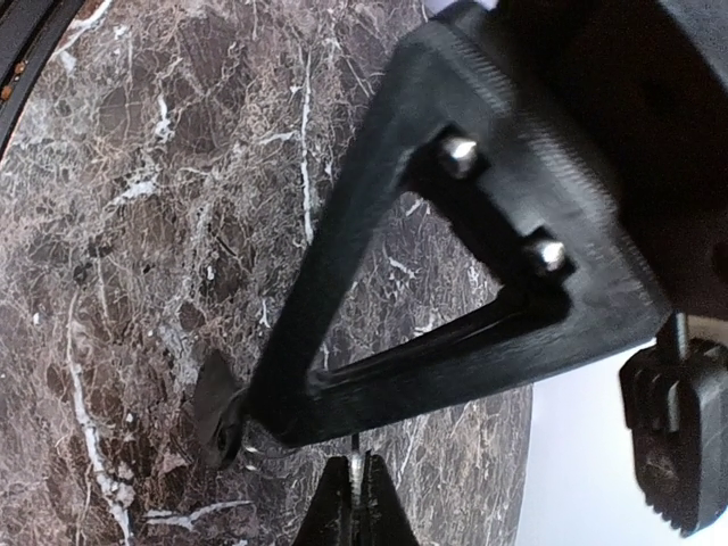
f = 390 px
1. Compare the depth of the point at (206,267) and the point at (476,322); which is closer to the camera?
The point at (476,322).
2. Compare the depth of the point at (57,190) and the point at (203,123); which is closer to the camera?
The point at (57,190).
3. I'd like the distance from the camera to the point at (304,320). (Unit: inches)
Approximately 2.8 inches.
4. Where along the depth axis is the point at (655,435), counting from the camera? (Unit: inches)
Approximately 3.0 inches.
5. depth of the point at (380,493)
(Unit: inches)
Approximately 2.9 inches.
